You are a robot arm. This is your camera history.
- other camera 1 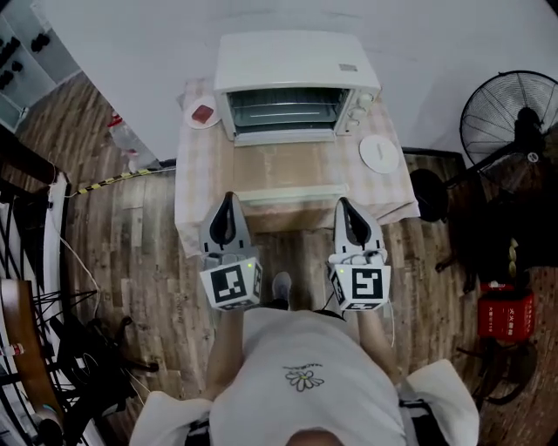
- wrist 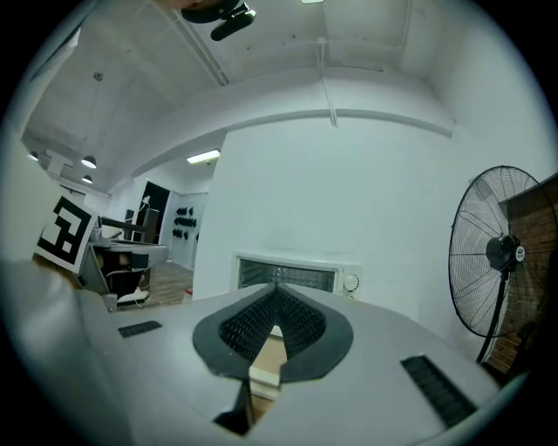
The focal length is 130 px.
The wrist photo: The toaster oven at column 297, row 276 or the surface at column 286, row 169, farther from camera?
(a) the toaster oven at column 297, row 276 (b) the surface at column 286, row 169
b
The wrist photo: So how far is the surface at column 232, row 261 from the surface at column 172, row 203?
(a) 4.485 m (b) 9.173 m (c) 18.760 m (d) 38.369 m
a
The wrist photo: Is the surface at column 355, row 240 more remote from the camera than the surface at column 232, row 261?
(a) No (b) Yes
b
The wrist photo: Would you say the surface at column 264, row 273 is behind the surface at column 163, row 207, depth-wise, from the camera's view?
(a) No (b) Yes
a
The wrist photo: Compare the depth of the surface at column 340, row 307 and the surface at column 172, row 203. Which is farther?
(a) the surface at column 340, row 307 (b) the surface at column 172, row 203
b
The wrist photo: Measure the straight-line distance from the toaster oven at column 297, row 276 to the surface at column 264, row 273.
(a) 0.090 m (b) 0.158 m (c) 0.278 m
b
